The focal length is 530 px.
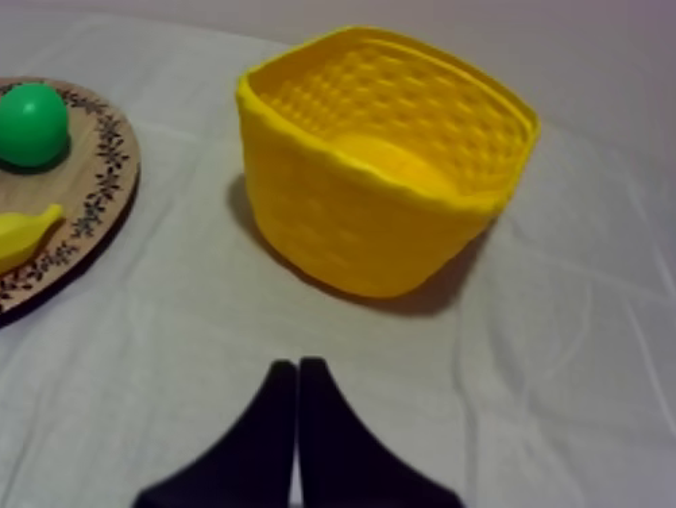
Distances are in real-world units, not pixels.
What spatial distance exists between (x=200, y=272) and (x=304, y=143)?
0.377 ft

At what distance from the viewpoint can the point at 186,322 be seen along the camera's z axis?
300 millimetres

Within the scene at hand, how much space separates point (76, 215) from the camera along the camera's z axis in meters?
0.319

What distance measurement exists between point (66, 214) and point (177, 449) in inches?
7.01

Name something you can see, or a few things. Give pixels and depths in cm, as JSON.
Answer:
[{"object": "basket", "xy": [364, 223], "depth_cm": 28.8}]

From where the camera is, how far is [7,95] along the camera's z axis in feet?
1.066

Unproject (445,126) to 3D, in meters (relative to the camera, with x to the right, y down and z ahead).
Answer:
(0.095, -0.112, 0.446)

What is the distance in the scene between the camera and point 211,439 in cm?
25.4

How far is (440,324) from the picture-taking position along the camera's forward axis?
0.348m

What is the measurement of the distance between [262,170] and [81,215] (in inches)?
5.05

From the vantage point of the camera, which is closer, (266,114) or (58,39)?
(266,114)

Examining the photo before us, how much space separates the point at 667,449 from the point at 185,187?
414mm

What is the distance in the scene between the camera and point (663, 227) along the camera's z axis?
20.68 inches

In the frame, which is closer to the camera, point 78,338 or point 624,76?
point 78,338

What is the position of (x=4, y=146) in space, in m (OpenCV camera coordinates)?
(-0.245, -0.080, 0.325)

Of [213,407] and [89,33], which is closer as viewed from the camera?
[213,407]

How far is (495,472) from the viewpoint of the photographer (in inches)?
10.96

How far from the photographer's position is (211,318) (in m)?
0.307
